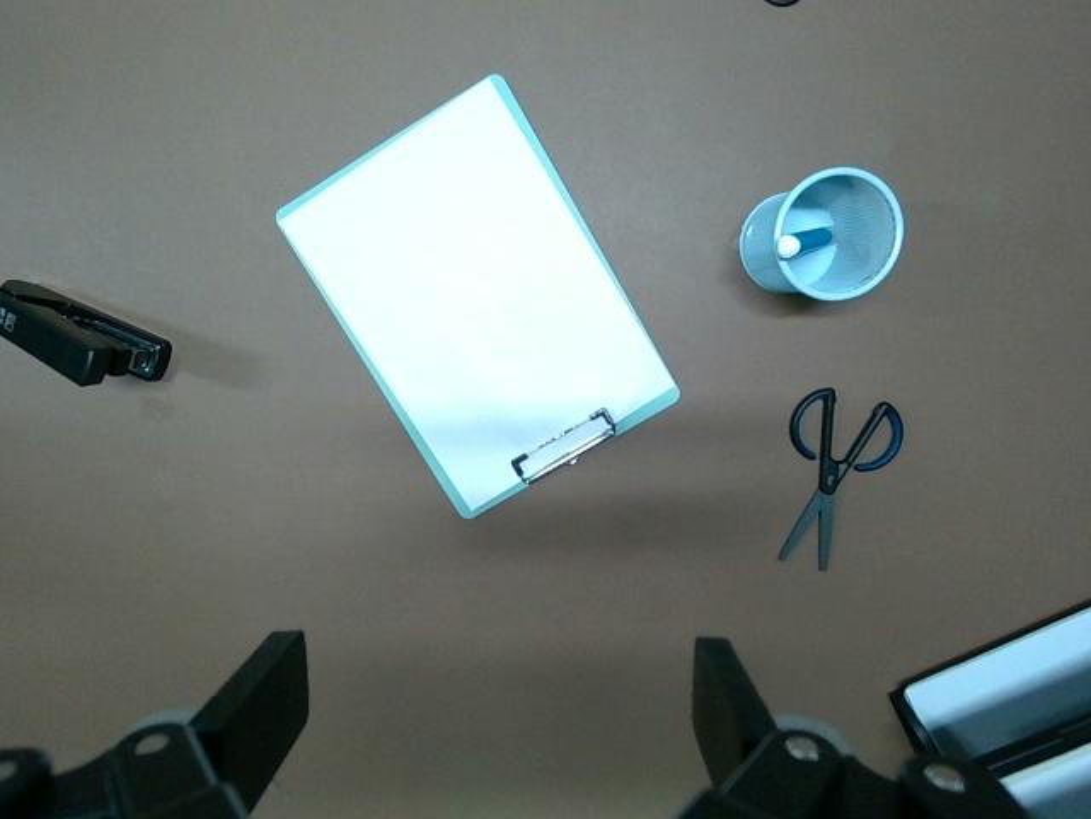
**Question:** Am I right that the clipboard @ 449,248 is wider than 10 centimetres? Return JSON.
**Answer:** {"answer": true}

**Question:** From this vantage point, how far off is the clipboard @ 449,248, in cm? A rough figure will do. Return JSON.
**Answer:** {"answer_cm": 55}

